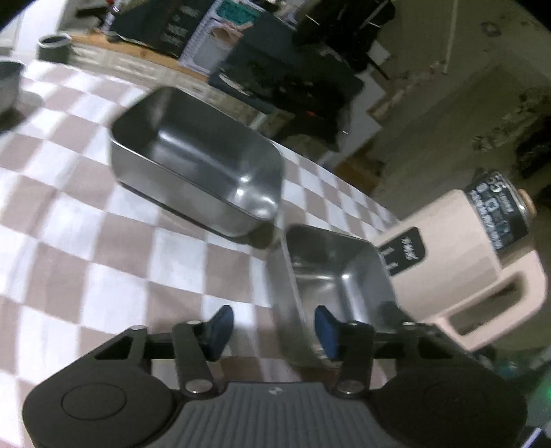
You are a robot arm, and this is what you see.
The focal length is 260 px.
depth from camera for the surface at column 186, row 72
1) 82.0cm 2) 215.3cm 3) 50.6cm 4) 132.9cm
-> 4)
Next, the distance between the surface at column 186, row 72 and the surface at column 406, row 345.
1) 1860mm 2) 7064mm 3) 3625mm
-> 1)
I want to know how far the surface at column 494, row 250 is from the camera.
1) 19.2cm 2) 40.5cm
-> 1)
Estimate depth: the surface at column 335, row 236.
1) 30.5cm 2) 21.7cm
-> 2)
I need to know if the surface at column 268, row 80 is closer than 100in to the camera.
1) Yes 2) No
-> 1)
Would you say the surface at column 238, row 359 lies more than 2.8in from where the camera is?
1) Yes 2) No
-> 1)
